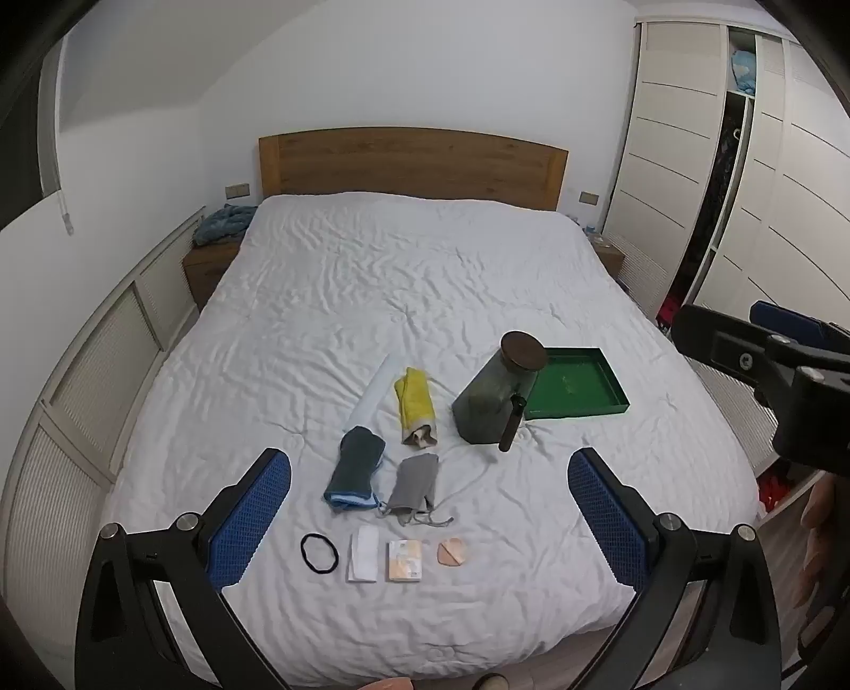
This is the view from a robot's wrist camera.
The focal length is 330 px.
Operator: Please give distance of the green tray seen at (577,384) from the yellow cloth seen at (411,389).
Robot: 39.3 cm
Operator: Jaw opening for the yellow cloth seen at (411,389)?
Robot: 5.9 cm
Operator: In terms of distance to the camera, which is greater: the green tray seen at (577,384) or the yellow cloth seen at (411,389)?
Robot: The green tray
